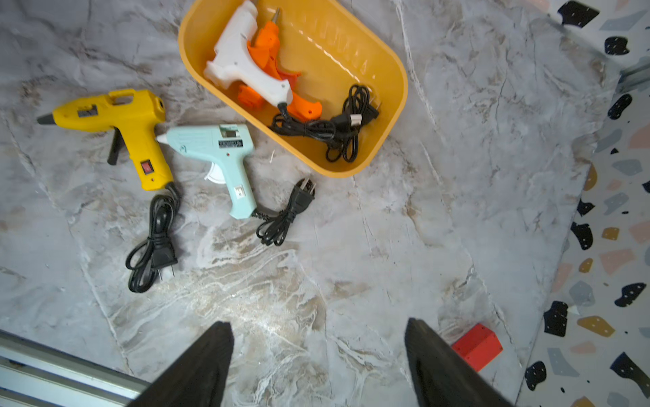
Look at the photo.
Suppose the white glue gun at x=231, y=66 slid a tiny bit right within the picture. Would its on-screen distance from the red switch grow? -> no
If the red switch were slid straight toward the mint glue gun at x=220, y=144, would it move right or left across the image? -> left
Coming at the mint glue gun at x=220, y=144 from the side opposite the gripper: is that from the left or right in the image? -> left
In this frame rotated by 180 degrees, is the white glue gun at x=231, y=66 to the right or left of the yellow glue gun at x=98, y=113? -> left
